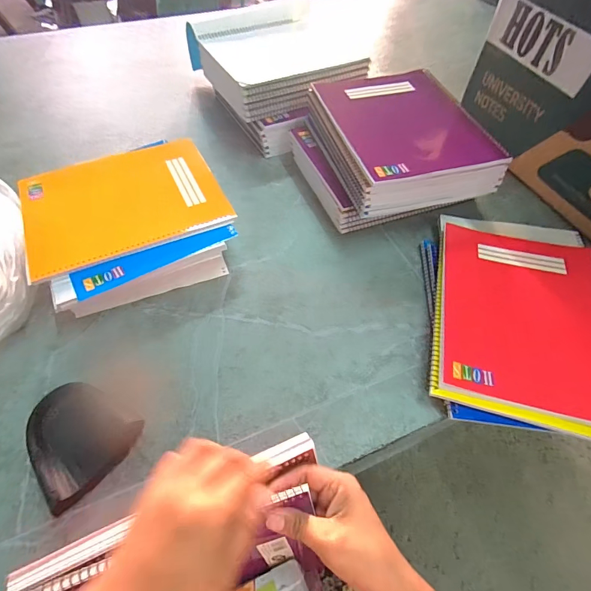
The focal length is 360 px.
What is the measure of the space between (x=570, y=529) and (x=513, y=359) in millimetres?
1049

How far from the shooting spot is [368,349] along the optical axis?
17.42 inches

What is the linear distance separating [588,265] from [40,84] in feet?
3.702

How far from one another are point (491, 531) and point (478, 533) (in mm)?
41

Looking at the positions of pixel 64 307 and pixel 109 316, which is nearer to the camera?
pixel 64 307

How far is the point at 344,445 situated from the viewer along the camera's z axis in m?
0.376

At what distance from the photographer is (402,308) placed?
0.475 metres

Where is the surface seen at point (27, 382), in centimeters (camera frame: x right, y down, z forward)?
(-30.4, 9.8, 40.9)

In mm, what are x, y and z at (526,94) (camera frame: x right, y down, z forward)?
(374, -325, 587)

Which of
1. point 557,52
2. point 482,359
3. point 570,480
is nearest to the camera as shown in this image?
point 482,359

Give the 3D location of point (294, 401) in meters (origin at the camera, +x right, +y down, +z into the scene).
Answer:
(-0.001, 0.117, 0.398)

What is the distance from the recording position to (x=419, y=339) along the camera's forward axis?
1.471 ft

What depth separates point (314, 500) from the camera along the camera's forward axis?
1.016 ft

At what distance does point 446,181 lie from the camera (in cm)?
48.6

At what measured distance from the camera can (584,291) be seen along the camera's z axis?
0.446 metres

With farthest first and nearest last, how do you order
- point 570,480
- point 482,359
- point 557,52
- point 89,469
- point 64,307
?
point 570,480 > point 557,52 > point 482,359 > point 64,307 > point 89,469

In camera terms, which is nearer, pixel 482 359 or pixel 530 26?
pixel 482 359

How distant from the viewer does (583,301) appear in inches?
17.36

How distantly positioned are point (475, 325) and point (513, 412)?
13.7 cm

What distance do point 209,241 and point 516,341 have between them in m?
0.408

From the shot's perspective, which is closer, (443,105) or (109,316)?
(109,316)

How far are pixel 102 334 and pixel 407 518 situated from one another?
111.3cm

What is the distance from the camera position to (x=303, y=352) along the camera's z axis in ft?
1.426
